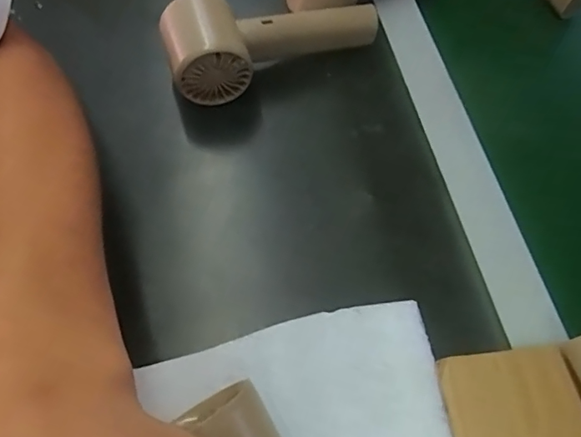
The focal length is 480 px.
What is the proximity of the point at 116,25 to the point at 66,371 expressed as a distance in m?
0.416

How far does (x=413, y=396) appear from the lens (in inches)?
9.96

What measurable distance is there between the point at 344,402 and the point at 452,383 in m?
0.058

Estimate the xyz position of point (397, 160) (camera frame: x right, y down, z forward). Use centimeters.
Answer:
(7.5, -4.1, 33.4)

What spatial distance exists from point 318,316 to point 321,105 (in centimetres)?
17.0

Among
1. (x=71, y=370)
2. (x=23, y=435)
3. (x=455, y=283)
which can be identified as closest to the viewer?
(x=23, y=435)

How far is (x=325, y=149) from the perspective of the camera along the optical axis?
0.342m

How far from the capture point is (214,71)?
332 millimetres

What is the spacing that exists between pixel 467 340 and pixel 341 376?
7.8 cm

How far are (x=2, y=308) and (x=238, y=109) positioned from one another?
9.13 inches

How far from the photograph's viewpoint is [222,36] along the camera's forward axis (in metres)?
0.324

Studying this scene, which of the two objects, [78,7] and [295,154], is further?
[78,7]

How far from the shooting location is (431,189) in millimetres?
318

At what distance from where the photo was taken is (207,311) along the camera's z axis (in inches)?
11.67

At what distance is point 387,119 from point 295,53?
8.8 centimetres

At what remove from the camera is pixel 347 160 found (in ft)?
1.106

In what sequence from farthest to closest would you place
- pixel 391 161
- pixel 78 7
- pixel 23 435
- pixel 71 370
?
pixel 78 7 → pixel 391 161 → pixel 71 370 → pixel 23 435

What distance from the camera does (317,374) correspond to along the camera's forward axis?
0.258 meters

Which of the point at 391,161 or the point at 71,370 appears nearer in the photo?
the point at 71,370

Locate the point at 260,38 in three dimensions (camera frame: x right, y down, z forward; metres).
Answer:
(-0.022, -0.132, 0.350)

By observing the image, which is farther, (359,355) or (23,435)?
(359,355)

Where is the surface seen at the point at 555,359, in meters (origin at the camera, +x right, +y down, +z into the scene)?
(0.141, 0.075, 0.253)

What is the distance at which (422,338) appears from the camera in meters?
0.265
